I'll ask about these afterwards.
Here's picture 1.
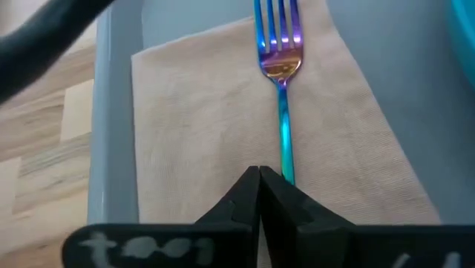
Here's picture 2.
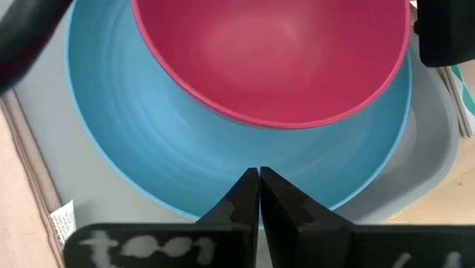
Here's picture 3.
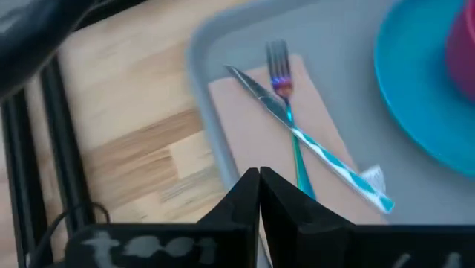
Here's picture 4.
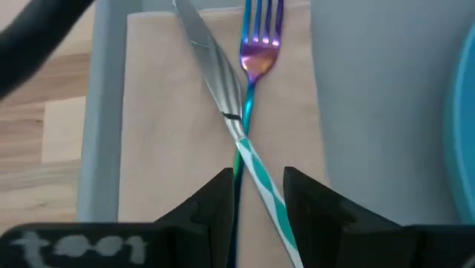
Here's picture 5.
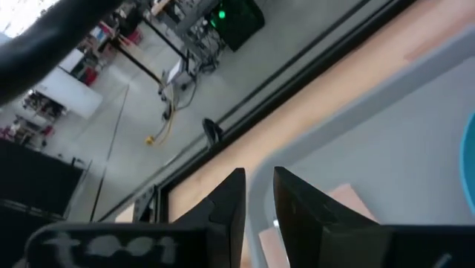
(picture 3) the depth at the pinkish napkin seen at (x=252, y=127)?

The range from the camera to the pinkish napkin seen at (x=252, y=127) is 11 inches.

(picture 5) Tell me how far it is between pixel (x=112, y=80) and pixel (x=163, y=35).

The real-world distance between pixel (x=112, y=80) and pixel (x=163, y=35) is approximately 115 inches.

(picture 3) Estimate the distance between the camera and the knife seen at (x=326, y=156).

The distance between the camera and the knife seen at (x=326, y=156) comes out to 10 inches.

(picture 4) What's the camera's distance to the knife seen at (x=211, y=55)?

The distance from the camera to the knife seen at (x=211, y=55) is 6 inches.

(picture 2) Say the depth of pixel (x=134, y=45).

From the lens, pixel (x=134, y=45) is about 7 inches away.

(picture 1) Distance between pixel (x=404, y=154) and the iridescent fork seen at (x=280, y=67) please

The real-world distance between pixel (x=404, y=154) and the iridescent fork seen at (x=280, y=67) is approximately 3 inches.

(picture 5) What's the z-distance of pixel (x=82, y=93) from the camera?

In camera coordinates, pixel (x=82, y=93) has a depth of 199 inches.

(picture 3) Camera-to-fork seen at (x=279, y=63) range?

Measured from the camera, the fork seen at (x=279, y=63) is 12 inches away.

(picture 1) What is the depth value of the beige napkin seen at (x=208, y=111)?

The beige napkin seen at (x=208, y=111) is at a depth of 5 inches.

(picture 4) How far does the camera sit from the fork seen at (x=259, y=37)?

The fork seen at (x=259, y=37) lies at roughly 6 inches from the camera.

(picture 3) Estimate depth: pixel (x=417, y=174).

In camera coordinates, pixel (x=417, y=174) has a depth of 10 inches.

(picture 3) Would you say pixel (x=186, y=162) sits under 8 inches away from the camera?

no

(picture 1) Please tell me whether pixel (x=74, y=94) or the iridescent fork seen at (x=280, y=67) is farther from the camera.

Comparing how far pixel (x=74, y=94) and the iridescent fork seen at (x=280, y=67) are from the camera, the farther is pixel (x=74, y=94).

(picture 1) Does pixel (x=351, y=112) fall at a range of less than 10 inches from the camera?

yes

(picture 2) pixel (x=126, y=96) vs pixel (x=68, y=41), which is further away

Between pixel (x=126, y=96) and pixel (x=68, y=41), the one lying at greater depth is pixel (x=126, y=96).

